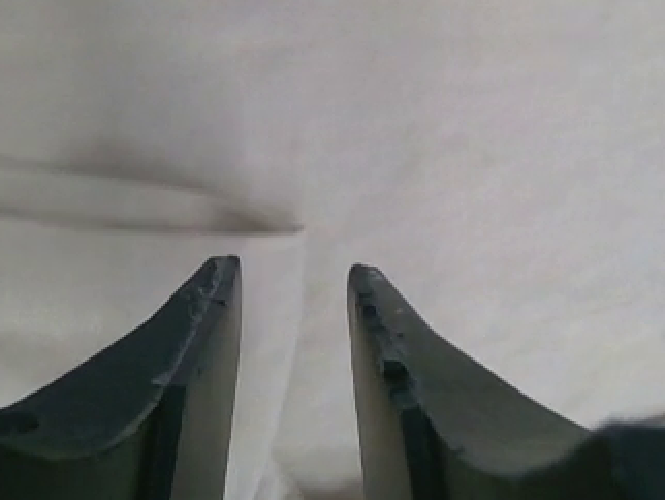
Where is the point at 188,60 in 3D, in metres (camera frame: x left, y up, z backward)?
(0.034, 0.045, -0.187)

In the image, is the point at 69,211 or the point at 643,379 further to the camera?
the point at 643,379

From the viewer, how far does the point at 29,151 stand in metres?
0.182

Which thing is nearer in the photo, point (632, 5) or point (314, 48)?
point (314, 48)

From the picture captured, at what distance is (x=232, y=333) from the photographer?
12.9cm

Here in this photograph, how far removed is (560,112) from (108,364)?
16.2cm

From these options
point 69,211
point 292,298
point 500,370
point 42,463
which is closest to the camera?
point 42,463

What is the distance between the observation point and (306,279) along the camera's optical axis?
21.0cm

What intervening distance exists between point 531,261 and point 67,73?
0.438 feet

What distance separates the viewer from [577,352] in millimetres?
241

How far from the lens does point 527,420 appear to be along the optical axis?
0.262 feet

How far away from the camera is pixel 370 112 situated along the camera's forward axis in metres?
0.204

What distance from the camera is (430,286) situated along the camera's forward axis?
221 mm

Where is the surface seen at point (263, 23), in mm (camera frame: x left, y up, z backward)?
(17, 55, -190)

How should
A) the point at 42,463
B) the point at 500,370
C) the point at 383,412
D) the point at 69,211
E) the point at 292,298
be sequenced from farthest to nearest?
the point at 500,370, the point at 292,298, the point at 69,211, the point at 383,412, the point at 42,463

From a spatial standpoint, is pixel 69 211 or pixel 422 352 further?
pixel 69 211

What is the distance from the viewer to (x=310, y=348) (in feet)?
0.707

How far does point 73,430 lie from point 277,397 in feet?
0.480

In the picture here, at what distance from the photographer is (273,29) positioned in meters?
0.191

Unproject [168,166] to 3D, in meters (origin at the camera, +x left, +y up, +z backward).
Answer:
(0.040, 0.020, -0.192)

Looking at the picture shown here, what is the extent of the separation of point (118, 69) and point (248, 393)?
0.293ft

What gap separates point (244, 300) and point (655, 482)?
176 mm

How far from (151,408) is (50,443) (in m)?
0.014
